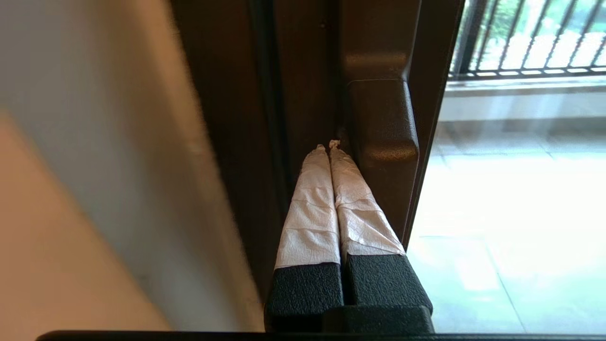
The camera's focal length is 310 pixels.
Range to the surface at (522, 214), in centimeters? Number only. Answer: 138.0
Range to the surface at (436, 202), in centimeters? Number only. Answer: 148.6
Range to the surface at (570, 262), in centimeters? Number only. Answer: 119.5
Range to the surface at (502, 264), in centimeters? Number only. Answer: 121.9
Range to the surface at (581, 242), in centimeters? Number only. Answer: 125.0
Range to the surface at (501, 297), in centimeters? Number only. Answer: 112.2
